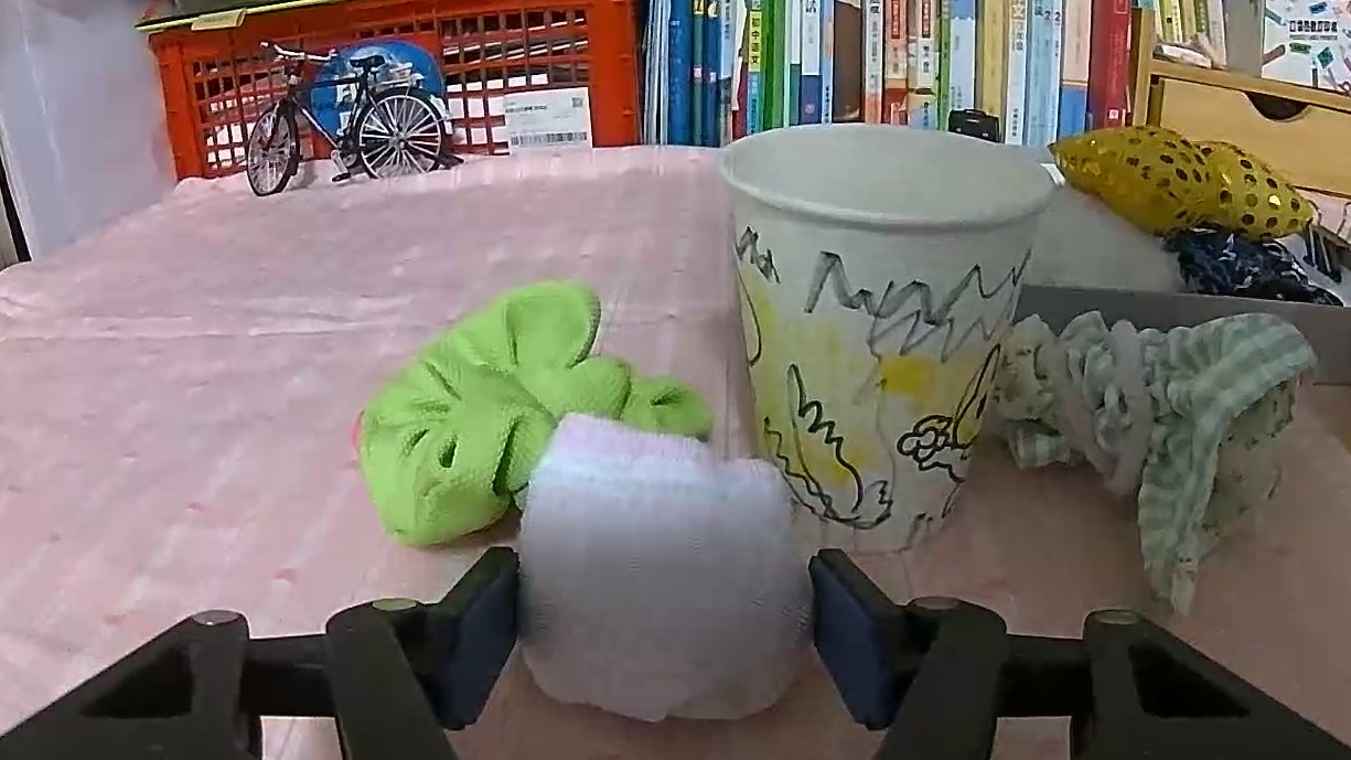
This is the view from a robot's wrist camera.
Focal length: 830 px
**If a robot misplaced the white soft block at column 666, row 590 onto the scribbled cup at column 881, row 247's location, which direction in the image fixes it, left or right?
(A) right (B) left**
B

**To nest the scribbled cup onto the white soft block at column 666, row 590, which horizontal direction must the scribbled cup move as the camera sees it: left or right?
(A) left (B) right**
A

